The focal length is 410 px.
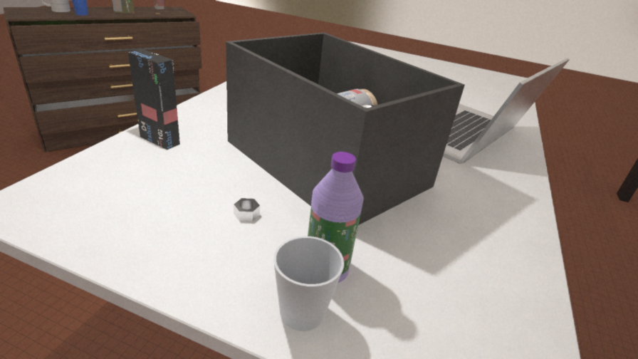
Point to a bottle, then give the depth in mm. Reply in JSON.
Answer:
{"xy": [337, 208], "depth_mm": 512}

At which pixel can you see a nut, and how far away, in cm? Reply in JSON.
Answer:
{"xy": [246, 209], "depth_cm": 67.6}

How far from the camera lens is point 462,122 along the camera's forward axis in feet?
3.668

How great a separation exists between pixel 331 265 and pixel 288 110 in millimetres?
306

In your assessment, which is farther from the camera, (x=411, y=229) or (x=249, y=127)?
(x=249, y=127)

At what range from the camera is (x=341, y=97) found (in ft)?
1.984

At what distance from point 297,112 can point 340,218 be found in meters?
0.243

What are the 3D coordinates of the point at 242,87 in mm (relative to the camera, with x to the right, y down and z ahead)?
(-151, -180, 798)

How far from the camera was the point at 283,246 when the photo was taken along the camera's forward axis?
50.3cm

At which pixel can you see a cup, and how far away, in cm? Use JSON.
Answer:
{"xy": [307, 269], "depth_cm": 54.0}

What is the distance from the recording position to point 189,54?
2.011 m

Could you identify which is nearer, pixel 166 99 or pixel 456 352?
pixel 456 352

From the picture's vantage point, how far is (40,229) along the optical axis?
24.18 inches

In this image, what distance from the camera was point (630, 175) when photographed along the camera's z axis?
6.865 feet

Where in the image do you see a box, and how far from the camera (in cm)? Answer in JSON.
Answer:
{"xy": [155, 97], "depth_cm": 79.9}

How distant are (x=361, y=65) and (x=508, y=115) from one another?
1.164 ft

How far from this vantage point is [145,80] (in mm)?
794

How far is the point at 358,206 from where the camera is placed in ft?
1.718

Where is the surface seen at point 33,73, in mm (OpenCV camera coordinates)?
(-1189, -441, 1690)

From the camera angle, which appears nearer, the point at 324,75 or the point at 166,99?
the point at 166,99

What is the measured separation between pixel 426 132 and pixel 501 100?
2.612 ft
